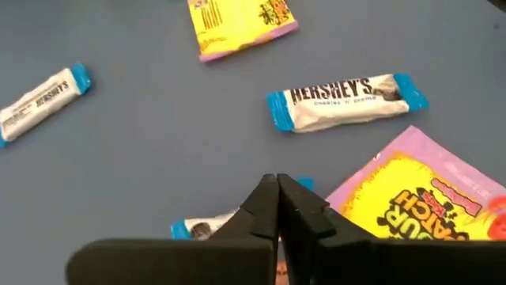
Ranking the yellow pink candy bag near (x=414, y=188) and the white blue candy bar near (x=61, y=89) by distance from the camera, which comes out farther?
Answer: The white blue candy bar.
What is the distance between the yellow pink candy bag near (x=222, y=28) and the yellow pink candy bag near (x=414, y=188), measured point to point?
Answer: 17.3 cm.
